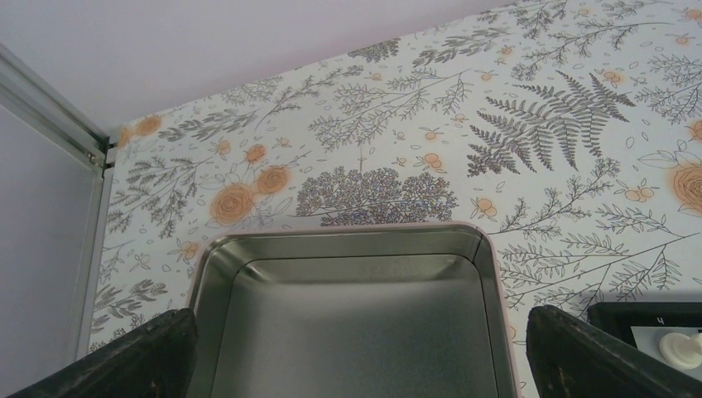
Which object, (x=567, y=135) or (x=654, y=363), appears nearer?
(x=654, y=363)

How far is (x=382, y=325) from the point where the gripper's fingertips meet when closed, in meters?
0.158

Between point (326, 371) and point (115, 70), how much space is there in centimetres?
35.3

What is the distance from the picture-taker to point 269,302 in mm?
265

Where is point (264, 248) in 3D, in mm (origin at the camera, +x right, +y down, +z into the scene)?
(-61, 35, 248)

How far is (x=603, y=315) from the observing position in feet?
0.694

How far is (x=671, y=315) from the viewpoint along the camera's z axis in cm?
20.3

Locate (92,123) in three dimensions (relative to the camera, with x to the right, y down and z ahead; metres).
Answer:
(-0.294, -0.085, 0.401)

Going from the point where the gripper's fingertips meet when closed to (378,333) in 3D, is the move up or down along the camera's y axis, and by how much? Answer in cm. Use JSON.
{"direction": "down", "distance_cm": 5.7}

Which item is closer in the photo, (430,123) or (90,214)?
(430,123)

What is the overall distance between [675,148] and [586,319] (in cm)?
16.0

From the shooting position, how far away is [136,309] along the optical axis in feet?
0.917

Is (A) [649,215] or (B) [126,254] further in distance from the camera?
(B) [126,254]

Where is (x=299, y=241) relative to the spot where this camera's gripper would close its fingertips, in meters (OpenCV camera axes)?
(-0.037, -0.006, 0.139)

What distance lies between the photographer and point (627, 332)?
8.01 inches

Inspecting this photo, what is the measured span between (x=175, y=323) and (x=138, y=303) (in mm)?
239

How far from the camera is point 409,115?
33.3cm

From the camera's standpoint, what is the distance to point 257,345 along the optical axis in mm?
251

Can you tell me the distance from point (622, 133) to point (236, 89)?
36.8 cm

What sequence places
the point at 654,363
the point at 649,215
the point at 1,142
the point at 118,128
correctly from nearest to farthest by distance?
the point at 654,363 < the point at 649,215 < the point at 1,142 < the point at 118,128

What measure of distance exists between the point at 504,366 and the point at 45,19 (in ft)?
1.446

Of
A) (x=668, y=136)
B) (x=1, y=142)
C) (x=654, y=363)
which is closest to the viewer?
(x=654, y=363)

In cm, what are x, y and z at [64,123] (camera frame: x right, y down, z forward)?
(-30.2, -7.8, 37.1)

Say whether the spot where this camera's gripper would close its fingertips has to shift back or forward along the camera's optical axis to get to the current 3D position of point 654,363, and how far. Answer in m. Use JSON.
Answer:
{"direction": "back", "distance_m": 0.034}

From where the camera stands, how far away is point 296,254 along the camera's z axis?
0.253 meters

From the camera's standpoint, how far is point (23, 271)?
29.7cm
